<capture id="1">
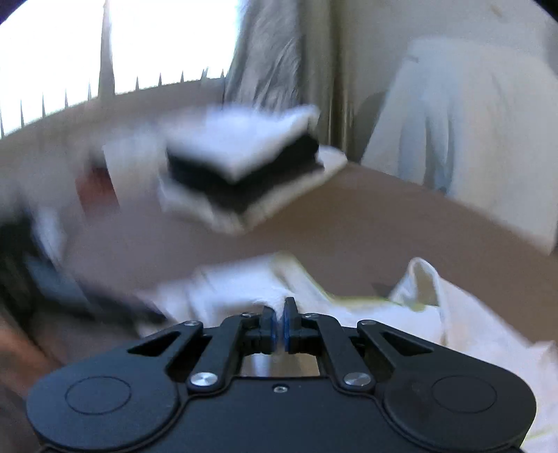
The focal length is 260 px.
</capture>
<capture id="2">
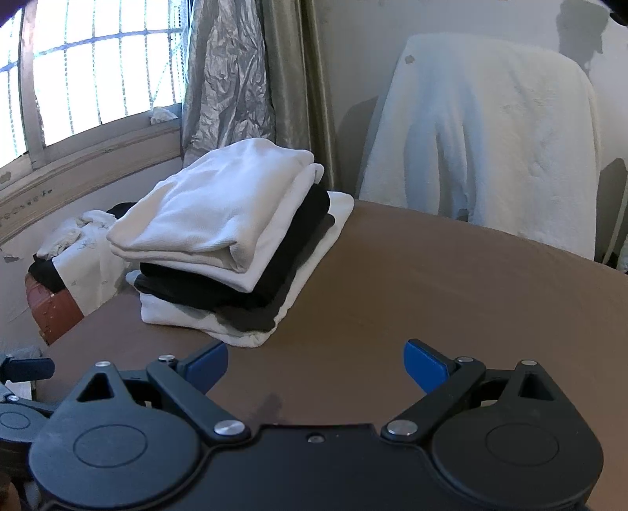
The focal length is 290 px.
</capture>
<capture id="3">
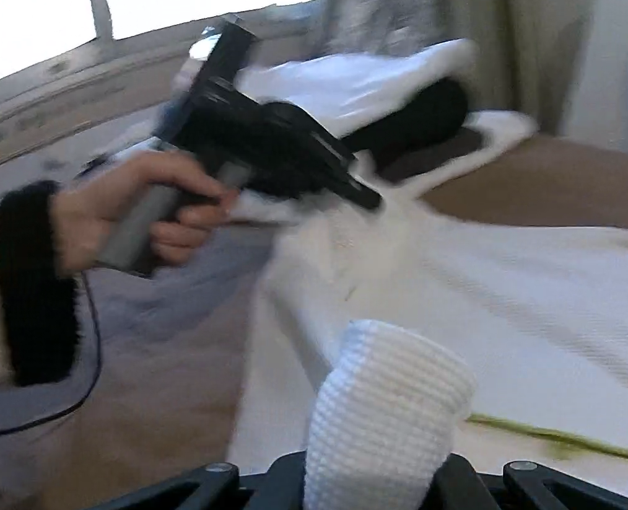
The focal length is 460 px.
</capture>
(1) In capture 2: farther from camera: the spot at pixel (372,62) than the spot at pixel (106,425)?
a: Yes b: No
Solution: a
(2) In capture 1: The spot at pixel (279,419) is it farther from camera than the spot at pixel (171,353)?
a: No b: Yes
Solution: a
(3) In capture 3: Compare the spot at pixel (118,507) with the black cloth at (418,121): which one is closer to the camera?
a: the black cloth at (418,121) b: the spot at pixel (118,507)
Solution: b
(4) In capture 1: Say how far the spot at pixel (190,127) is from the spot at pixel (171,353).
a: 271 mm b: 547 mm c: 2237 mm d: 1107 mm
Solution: b
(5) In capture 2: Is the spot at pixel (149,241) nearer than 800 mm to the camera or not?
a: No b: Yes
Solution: b
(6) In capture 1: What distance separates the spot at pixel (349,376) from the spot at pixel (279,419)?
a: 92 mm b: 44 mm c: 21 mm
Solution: c
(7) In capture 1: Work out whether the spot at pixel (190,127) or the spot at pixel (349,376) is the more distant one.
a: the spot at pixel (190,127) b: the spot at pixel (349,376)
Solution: a
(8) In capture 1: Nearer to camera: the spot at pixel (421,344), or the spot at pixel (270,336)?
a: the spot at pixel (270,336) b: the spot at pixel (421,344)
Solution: b
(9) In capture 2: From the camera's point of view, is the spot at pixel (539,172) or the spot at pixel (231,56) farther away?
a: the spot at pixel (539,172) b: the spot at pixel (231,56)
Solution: b
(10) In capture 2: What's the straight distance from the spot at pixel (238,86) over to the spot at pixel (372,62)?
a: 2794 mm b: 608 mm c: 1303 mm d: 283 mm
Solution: b
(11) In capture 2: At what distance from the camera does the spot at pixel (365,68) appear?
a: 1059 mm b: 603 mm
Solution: a
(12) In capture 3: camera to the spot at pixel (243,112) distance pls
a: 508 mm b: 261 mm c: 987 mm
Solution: b
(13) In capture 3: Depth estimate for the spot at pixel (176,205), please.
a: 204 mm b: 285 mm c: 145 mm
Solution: b
